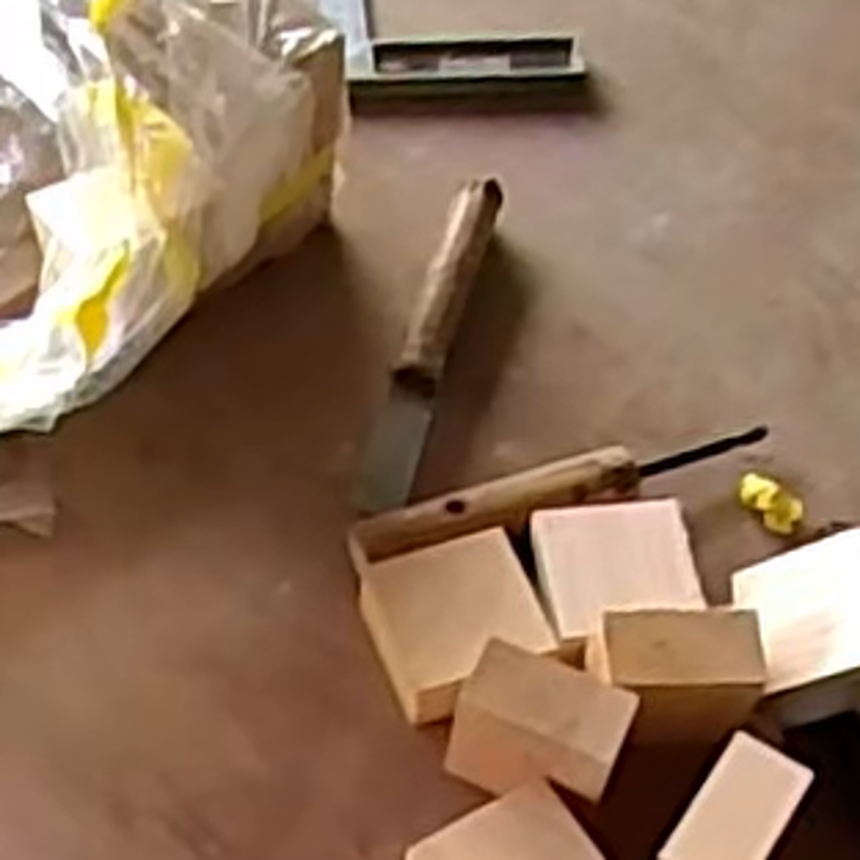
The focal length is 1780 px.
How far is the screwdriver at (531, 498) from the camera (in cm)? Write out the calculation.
Edge pixels: (351, 550), (765, 427)
Actual span across the view ~ 18.1 cm
Span in the image = sqrt((765 - 351)**2 + (550 - 427)**2) = 432 px
Distance from the camera = focal length * actual span / span in the image = 1780 * 18.1 / 432 = 74.6 cm
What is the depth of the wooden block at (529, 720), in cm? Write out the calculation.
Edge pixels: (455, 700), (615, 763)
Actual span across the view ~ 6.2 cm
Span in the image = sqrt((615 - 455)**2 + (763 - 700)**2) = 172 px
Distance from the camera = focal length * actual span / span in the image = 1780 * 6.2 / 172 = 64.2 cm
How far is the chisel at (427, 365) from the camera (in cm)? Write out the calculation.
Edge pixels: (483, 178), (373, 515)
Actual span across the view ~ 15.8 cm
Span in the image = sqrt((483 - 373)**2 + (515 - 178)**2) = 354 px
Distance from the camera = focal length * actual span / span in the image = 1780 * 15.8 / 354 = 79.4 cm
